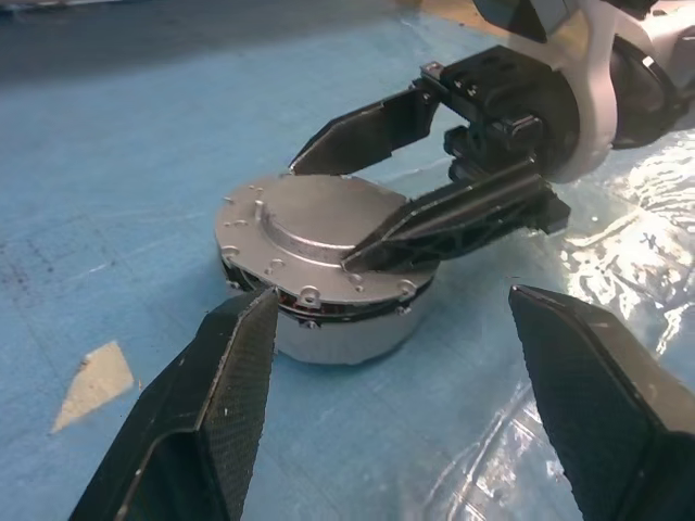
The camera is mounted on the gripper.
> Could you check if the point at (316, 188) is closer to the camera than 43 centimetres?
Yes.
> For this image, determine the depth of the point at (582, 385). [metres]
0.074
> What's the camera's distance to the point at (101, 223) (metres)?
0.232
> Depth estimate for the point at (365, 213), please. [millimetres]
170
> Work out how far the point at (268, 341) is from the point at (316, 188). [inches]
3.9
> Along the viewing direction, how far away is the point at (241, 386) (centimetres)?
7.5
